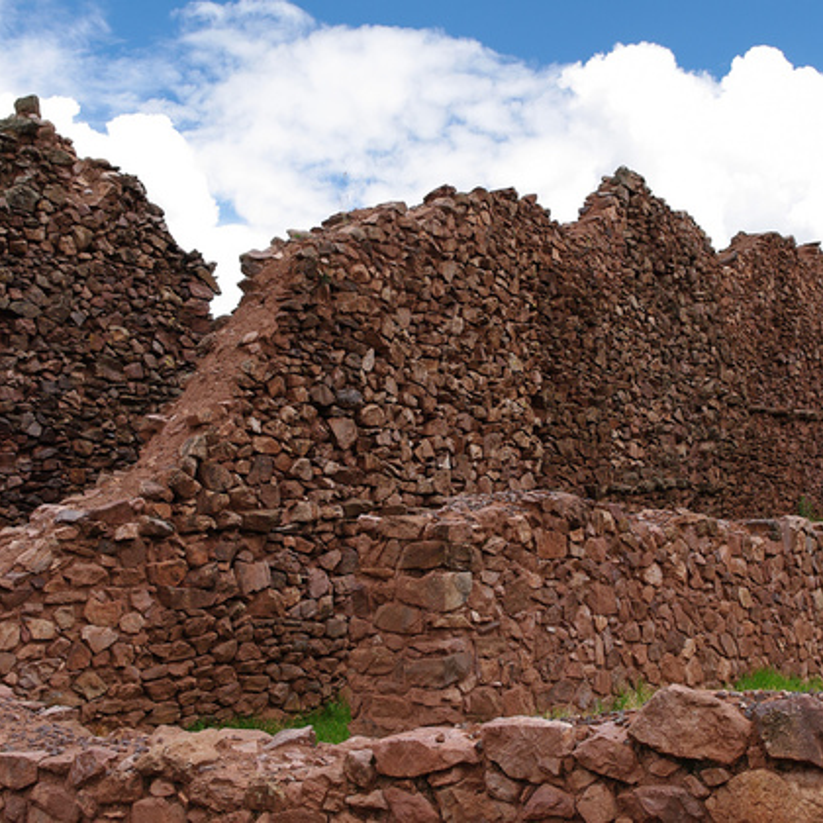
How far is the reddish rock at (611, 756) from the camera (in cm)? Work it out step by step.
Endpoints: (577, 744), (641, 773)
Real span ≈ 28.4 cm
Span in pixels = √((641 − 577)² + (773 − 744)²) = 70 px
Focal length ≈ 990 px
Depth = focal length × real span ÷ span in pixels = 990 × 28.4 ÷ 70 = 401.7 cm
